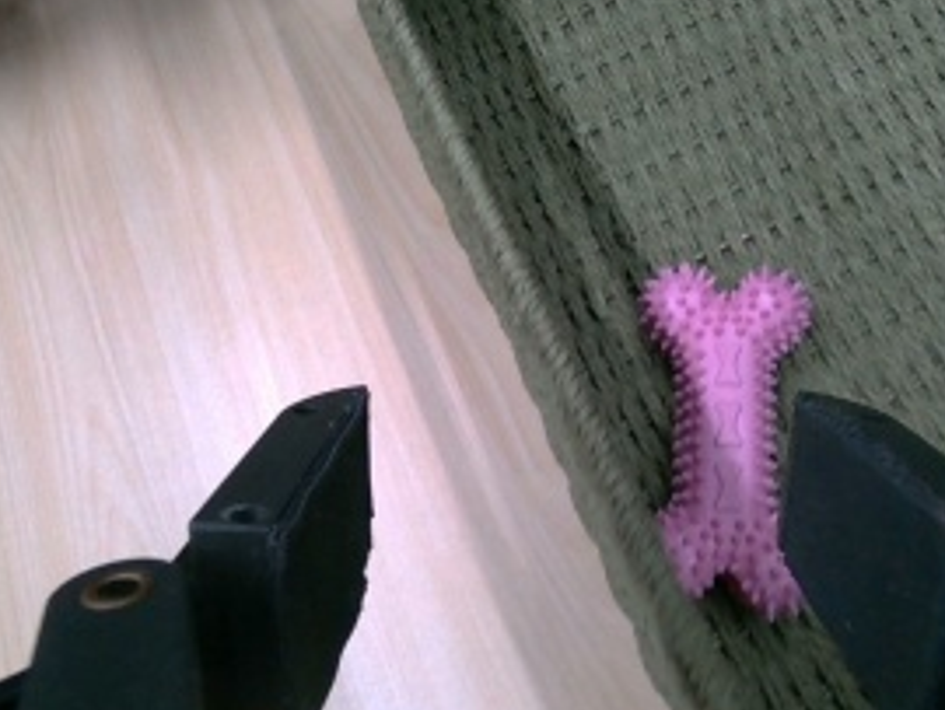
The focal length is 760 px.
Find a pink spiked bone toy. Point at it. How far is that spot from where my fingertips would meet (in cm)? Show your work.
Where the fingertips would meet: at (562, 443), depth: about 11.2 cm
Pink spiked bone toy: at (722, 334), depth: about 25.6 cm
Ahead = object depth - fingertip depth = 25.6 - 11.2 = 14.4 cm
Right of the fingertips: about 6.6 cm
Down from the fingertips: about -2.6 cm
Total distance = sqrt(ahead^2 + right^2 + down^2) = sqrt(14.4^2 + 6.6^2 + (-2.6)^2) = 16.1 cm
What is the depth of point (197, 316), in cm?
32.3
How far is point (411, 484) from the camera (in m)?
0.288
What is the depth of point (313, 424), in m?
0.090
